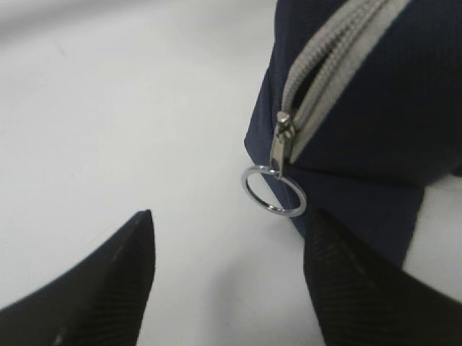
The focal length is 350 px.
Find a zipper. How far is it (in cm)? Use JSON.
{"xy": [345, 40], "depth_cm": 9.8}
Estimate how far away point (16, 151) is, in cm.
27.3
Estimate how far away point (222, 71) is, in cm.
32.9
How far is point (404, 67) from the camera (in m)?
0.095
